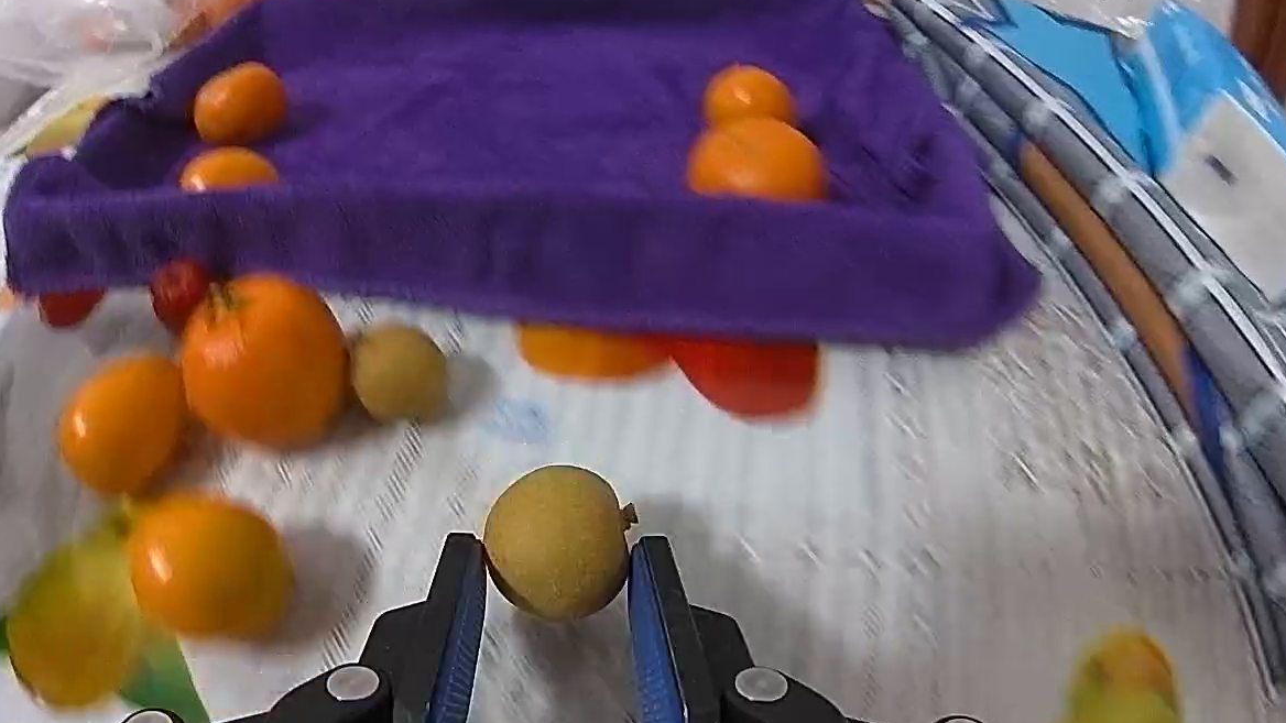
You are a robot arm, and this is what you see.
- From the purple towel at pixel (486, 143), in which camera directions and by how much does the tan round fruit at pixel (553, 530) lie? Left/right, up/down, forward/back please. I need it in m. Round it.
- Right 0.03 meters; down 0.11 meters; back 0.13 meters
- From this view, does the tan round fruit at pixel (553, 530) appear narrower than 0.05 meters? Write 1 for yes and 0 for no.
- 1
